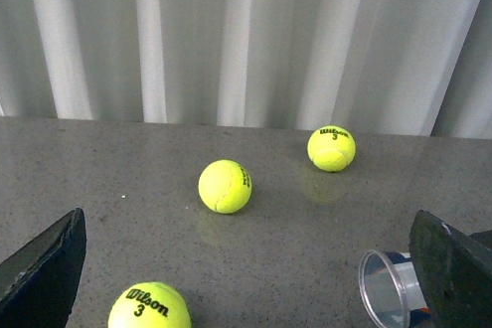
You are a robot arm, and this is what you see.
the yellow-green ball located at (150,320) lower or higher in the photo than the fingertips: lower
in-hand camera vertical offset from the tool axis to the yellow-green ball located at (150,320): 20.5 centimetres down
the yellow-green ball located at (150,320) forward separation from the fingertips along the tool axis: 12.1 centimetres
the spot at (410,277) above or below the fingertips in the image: below
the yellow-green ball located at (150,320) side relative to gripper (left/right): left
